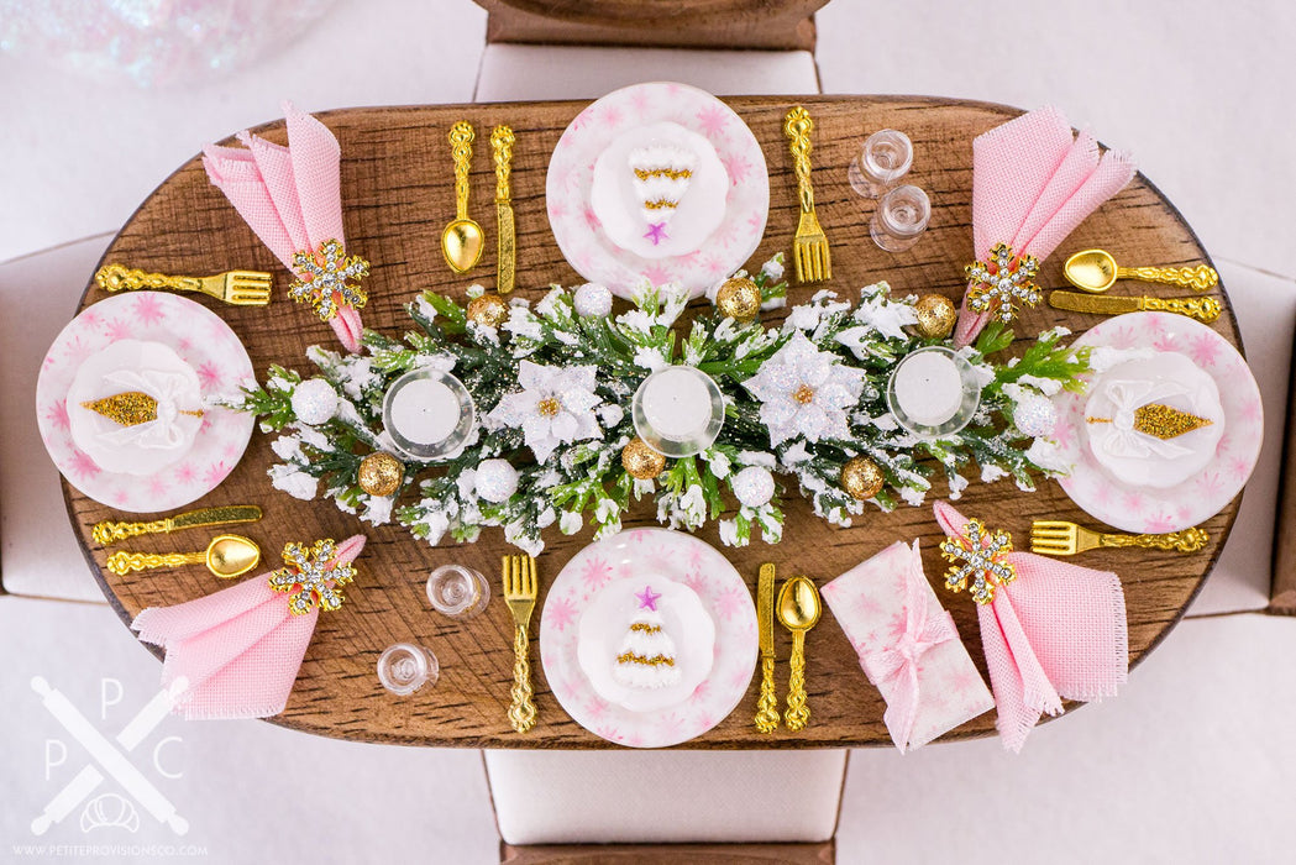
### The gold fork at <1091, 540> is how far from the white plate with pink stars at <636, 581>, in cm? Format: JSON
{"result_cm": 5}

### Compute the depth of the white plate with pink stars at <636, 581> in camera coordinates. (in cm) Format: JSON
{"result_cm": 11}

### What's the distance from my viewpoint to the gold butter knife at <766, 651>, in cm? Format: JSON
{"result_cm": 11}

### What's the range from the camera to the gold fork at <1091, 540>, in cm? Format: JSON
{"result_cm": 12}

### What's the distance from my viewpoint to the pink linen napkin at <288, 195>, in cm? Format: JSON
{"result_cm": 11}

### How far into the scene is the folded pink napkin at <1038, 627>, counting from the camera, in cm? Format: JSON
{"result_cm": 11}

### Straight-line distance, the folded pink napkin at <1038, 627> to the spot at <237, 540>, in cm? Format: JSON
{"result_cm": 9}

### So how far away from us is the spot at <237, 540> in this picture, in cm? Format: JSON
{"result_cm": 12}

